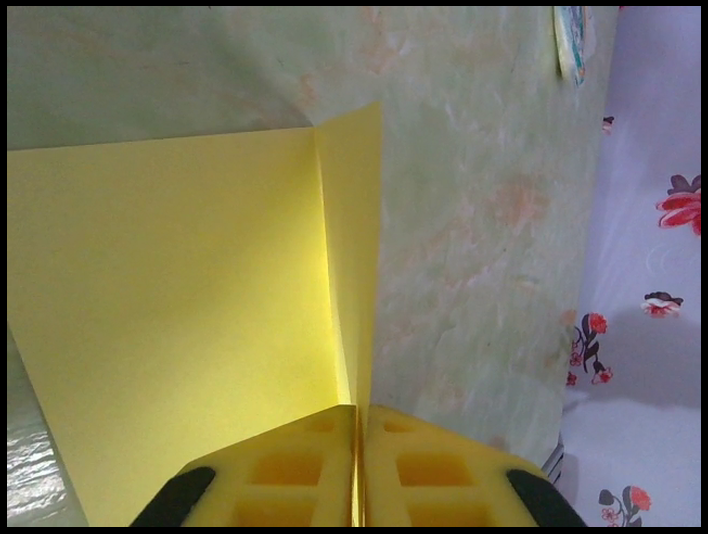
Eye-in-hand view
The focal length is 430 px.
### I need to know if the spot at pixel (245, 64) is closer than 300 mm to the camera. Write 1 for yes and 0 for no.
1

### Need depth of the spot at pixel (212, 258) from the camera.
Approximately 123 mm

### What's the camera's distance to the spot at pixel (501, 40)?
Approximately 269 mm

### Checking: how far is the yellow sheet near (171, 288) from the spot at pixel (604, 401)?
Approximately 681 mm

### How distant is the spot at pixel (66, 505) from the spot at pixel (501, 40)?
Approximately 308 mm

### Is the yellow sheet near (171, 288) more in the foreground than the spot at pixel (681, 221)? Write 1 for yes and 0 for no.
1

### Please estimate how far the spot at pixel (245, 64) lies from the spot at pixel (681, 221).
Approximately 643 mm

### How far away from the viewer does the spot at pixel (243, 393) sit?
Approximately 138 mm

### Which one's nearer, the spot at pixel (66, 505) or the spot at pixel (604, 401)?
The spot at pixel (66, 505)

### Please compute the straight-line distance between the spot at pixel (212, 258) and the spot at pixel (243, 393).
Approximately 47 mm

